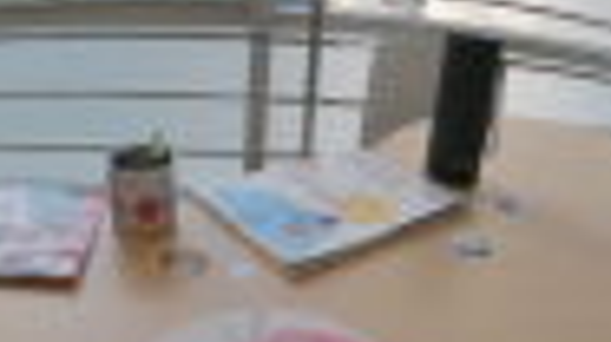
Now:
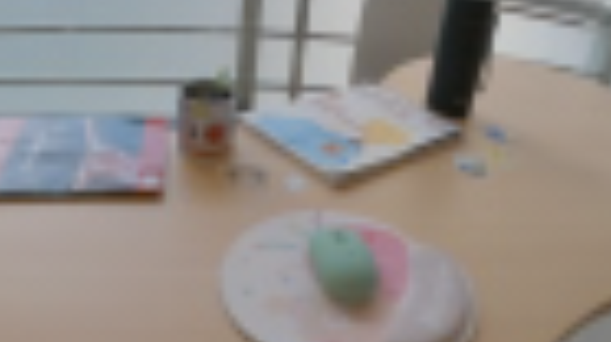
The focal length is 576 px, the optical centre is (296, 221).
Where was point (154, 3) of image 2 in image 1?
[157, 66]
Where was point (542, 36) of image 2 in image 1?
[571, 94]
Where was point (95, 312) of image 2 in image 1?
out of view
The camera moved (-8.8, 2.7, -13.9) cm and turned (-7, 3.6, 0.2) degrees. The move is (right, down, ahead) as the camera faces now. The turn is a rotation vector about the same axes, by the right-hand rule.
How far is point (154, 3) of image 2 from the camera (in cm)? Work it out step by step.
Match in image 1: (157, 66)
Lens distortion: too large to triangulate
Depth by eye ≈ 192.2 cm
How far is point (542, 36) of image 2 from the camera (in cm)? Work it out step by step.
Match in image 1: (571, 94)
Lens distortion: too large to triangulate
Depth by eye ≈ 224.1 cm
